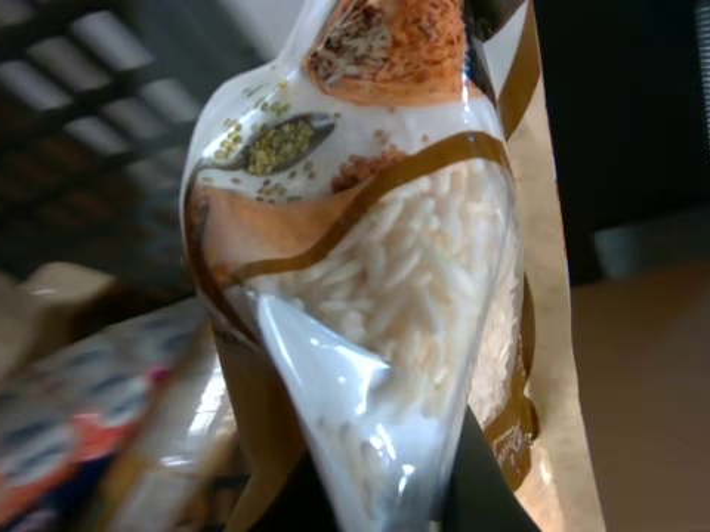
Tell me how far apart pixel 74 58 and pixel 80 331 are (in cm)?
19.2

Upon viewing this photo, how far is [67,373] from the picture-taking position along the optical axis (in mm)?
281

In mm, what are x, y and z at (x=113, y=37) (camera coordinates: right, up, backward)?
(-96, 91, -191)

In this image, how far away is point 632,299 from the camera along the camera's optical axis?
76.0cm

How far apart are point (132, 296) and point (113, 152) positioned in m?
0.147

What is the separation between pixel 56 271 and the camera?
31.8 centimetres

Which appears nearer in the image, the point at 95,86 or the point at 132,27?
the point at 132,27

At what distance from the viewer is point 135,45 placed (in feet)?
0.642

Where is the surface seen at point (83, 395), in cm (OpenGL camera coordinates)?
(-15.7, -7.5, -27.7)

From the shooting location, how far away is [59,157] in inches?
9.56

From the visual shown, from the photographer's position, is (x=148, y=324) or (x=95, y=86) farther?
(x=148, y=324)

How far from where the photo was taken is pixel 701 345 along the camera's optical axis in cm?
68.6

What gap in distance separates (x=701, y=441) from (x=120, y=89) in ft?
2.543

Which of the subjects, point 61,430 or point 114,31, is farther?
point 61,430

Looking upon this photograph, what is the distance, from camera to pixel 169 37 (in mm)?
196

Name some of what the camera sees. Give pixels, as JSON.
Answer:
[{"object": "rice bag", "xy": [388, 281]}]

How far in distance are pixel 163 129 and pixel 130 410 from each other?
6.77 inches

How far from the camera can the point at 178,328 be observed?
0.331 metres
